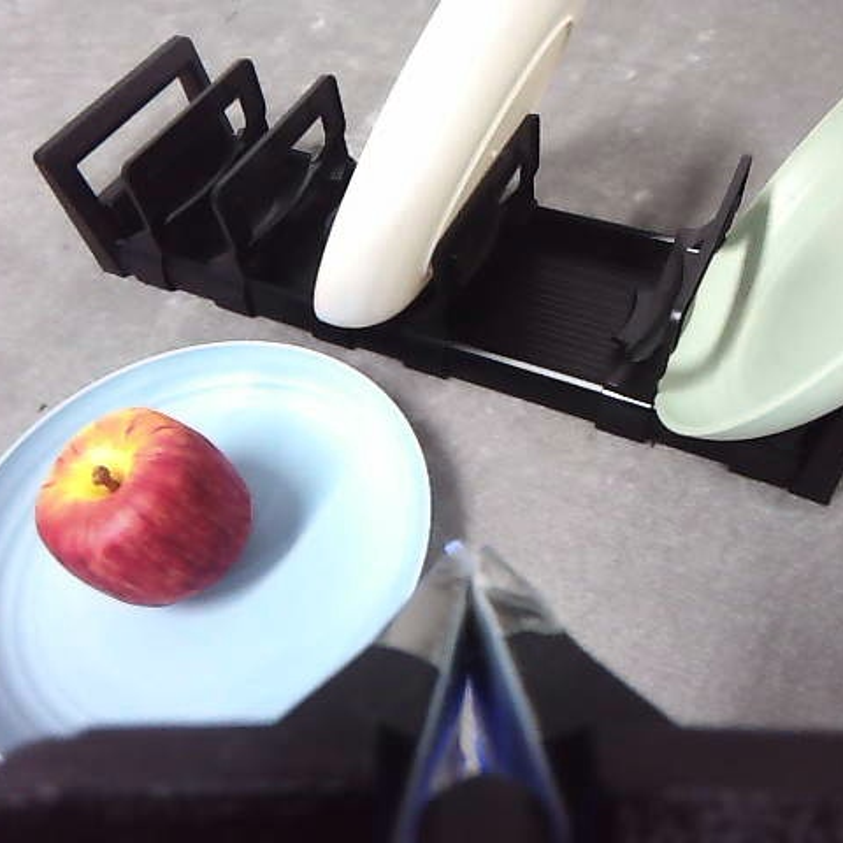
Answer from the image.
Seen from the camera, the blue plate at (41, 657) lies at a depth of 31.2 centimetres.
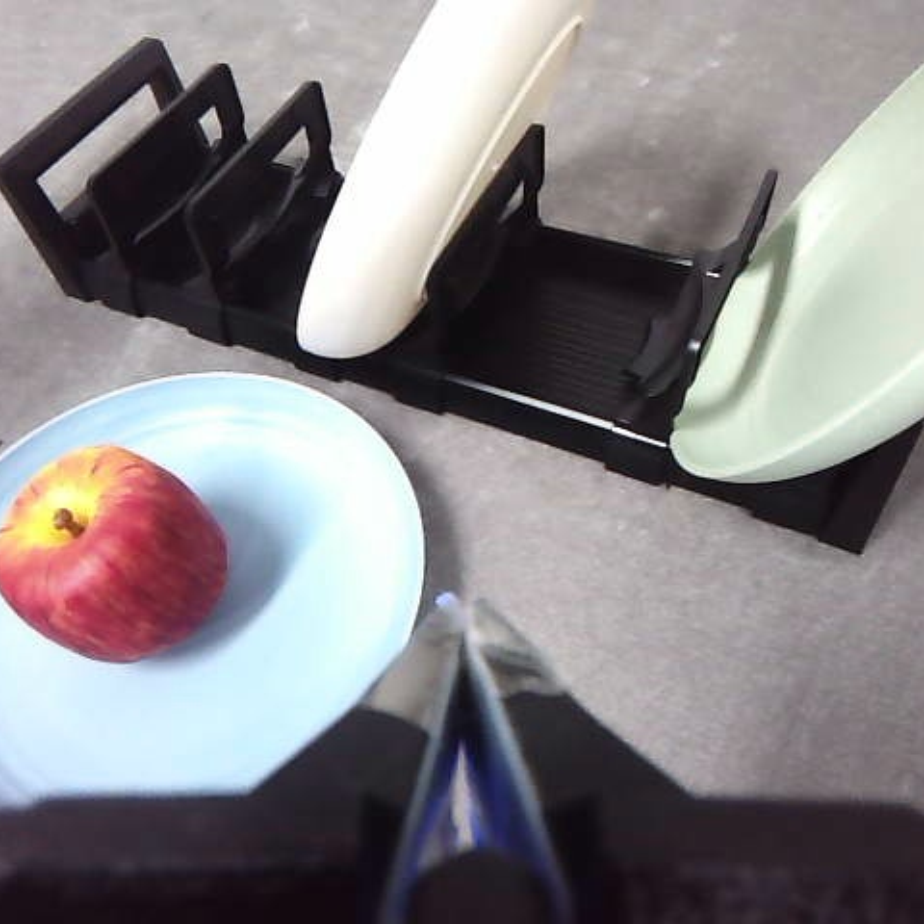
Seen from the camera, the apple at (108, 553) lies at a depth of 27.8 centimetres.
